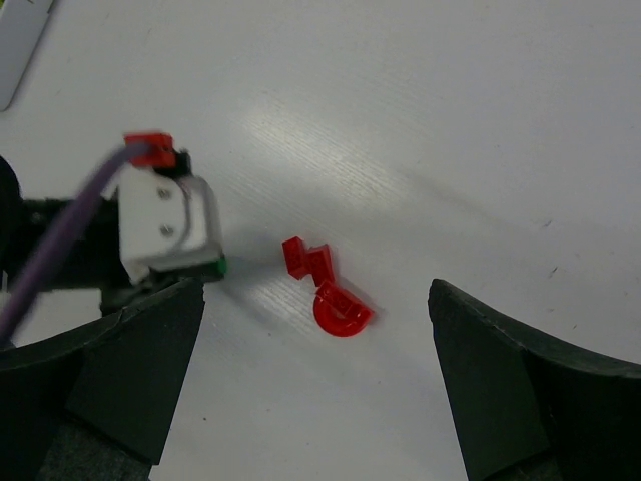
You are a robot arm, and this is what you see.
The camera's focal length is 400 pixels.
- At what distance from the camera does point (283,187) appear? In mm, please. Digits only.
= 366
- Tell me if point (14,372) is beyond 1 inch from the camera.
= yes
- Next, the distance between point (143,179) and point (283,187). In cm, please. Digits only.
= 17.5
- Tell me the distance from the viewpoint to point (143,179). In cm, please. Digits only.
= 20.0
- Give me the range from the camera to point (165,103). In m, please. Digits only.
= 0.409
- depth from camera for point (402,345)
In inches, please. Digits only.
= 12.9
